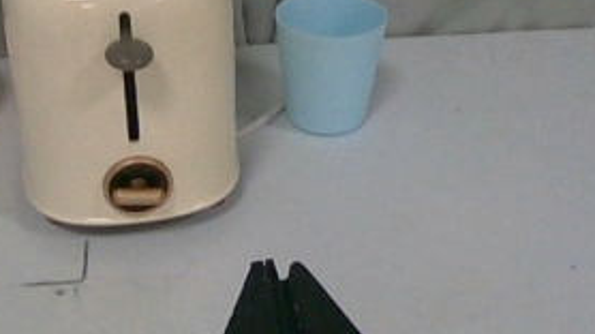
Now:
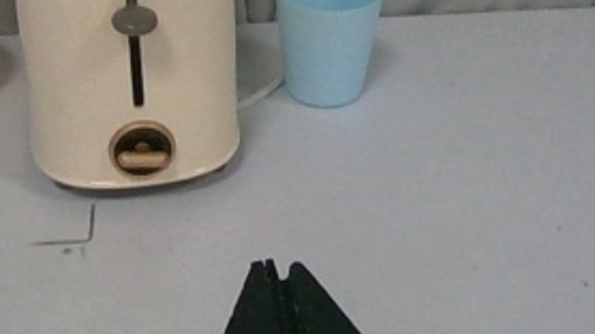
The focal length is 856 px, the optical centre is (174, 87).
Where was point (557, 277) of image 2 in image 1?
[573, 320]
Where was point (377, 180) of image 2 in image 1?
[383, 214]
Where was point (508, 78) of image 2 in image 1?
[516, 103]
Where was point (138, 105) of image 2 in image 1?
[133, 141]
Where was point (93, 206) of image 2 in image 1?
[86, 243]
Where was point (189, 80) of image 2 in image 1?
[186, 113]
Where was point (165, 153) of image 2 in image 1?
[162, 189]
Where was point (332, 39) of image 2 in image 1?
[335, 66]
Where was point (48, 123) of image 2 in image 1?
[39, 157]
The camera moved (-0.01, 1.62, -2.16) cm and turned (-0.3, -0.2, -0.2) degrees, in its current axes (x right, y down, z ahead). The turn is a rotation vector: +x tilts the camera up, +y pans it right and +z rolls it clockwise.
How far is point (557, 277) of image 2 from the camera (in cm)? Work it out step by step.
Same point in image 1: (573, 320)
Lens distortion: small
Without the rotation = (573, 320) rotated by (0.3, 0.2, 0.2) degrees = (575, 317)
Disparity in y = 317 - 277 = 40 px
Pixels from centre = 317 - 87 = 230 px
Depth = (focal length * move down - pixels from centre * move ahead) / disparity = (856 * 1.62 - 230 * (-2.16)) / 40 = (1386.72 - (-496.8)) / 40 = 1883.52 / 40 = 47.1 cm
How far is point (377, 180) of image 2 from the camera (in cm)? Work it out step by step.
Same point in image 1: (383, 214)
Lens distortion: small
Without the rotation = (383, 214) rotated by (0.3, 0.2, 0.2) degrees = (386, 210)
Disparity in y = 210 - 180 = 30 px
Pixels from centre = 210 - 87 = 123 px
Depth = (focal length * move down - pixels from centre * move ahead) / disparity = (856 * 1.62 - 123 * (-2.16)) / 30 = (1386.72 - (-265.68)) / 30 = 1652.4 / 30 = 55.1 cm
